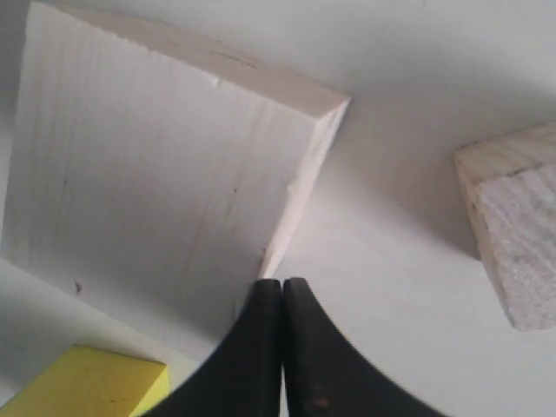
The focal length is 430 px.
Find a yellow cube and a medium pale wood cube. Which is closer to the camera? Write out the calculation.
Yellow cube: at (88, 382), depth ≈ 22.6 cm
Medium pale wood cube: at (514, 235), depth ≈ 12.2 cm
Depths: 12.2 < 22.6
Closer to the camera: medium pale wood cube
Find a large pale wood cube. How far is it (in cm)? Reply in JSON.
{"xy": [166, 166], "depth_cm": 11.3}
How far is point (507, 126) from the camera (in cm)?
16.1
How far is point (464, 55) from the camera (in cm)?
15.8
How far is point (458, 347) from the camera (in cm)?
19.0
